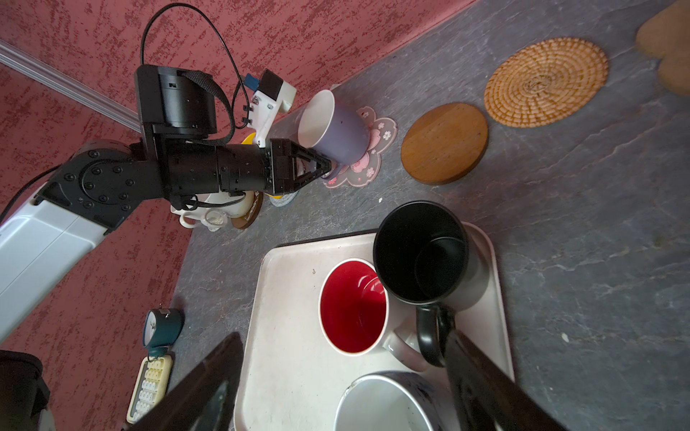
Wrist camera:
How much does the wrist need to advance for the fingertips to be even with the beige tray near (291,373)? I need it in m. 0.153 m
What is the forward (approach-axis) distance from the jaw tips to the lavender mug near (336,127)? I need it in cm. 28.9 cm
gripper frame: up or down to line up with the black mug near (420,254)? down
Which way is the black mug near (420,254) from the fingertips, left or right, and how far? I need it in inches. right: 3.6 in
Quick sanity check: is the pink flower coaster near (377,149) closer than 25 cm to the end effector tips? no
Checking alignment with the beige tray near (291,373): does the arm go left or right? left
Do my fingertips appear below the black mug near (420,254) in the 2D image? yes
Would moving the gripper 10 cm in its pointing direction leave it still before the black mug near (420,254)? yes
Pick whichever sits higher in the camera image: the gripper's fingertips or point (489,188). point (489,188)
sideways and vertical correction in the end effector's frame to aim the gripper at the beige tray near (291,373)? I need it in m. left: 0.072 m and down: 0.266 m
